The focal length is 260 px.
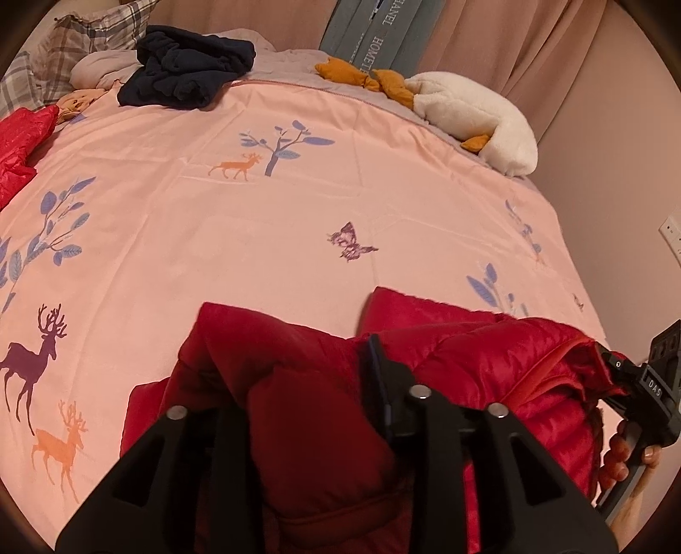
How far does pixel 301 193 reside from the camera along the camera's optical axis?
31.3 cm

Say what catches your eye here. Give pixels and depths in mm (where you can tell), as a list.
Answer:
- white plush toy (468, 114): 568 mm
- navy garment (187, 72)
- red puffer jacket (468, 362): 124 mm
- pink bed cover (255, 235): 247 mm

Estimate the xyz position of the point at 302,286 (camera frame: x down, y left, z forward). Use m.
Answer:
(0.009, 0.031, 0.230)

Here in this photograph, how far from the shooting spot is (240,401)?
79mm

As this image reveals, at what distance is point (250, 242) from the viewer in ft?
0.79

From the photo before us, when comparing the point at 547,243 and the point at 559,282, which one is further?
the point at 547,243

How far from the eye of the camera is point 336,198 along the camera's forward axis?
0.33m

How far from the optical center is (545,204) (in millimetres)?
619

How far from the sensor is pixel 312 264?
251 millimetres

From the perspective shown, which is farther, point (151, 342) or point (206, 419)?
point (151, 342)

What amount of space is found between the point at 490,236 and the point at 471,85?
52.9 centimetres

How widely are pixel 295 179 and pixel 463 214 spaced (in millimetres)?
309

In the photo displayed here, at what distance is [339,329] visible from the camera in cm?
21.7

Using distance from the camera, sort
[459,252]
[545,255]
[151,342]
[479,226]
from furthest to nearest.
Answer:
1. [545,255]
2. [479,226]
3. [459,252]
4. [151,342]

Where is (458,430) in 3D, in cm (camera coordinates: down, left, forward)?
(4.5, -3.5, 6.1)

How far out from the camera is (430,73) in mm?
569

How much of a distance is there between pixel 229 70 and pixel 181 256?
46.9 cm

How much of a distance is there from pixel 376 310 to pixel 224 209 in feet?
0.61
